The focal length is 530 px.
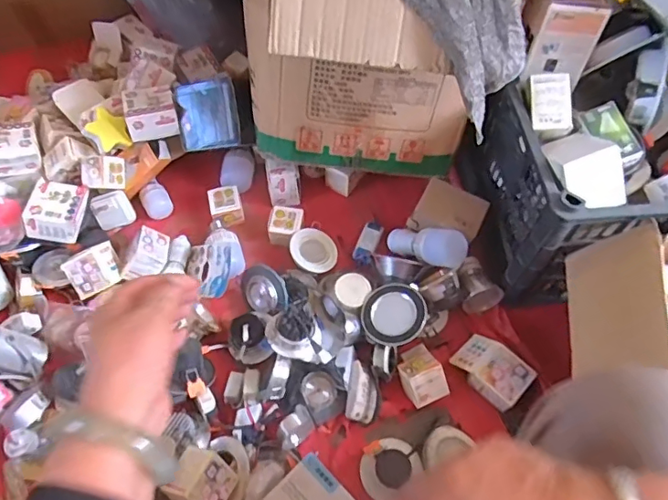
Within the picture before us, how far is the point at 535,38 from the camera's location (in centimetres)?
73.1

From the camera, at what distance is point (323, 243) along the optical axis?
3.019 feet

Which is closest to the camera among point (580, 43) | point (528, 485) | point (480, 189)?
point (528, 485)

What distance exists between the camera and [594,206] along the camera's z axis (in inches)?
26.56

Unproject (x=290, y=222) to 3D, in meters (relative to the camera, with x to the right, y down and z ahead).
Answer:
(-0.077, -0.049, 0.923)

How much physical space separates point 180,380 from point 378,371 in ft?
0.96

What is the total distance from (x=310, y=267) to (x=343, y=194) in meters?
0.19

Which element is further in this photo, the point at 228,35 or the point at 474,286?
the point at 228,35

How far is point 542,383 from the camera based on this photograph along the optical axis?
774 mm

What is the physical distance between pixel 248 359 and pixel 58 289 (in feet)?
1.20

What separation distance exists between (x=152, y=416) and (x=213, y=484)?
42.2 cm

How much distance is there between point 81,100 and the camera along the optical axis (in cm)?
96.2

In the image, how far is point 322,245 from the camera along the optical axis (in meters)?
0.92

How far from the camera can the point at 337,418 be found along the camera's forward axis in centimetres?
80.0

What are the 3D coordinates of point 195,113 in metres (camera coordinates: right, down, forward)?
(-0.243, -0.238, 0.919)

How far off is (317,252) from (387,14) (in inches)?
16.39

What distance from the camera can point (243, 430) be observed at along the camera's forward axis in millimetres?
757

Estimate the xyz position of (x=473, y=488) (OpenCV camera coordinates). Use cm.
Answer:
(6.7, 11.5, 25.8)

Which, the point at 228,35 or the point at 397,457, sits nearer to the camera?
the point at 397,457

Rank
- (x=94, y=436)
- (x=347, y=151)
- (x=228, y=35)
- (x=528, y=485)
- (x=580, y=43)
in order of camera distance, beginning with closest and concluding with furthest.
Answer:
1. (x=528, y=485)
2. (x=94, y=436)
3. (x=580, y=43)
4. (x=347, y=151)
5. (x=228, y=35)

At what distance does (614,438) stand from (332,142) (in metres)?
0.59

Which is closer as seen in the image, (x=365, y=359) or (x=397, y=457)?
(x=397, y=457)

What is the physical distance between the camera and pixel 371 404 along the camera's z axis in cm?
79.1
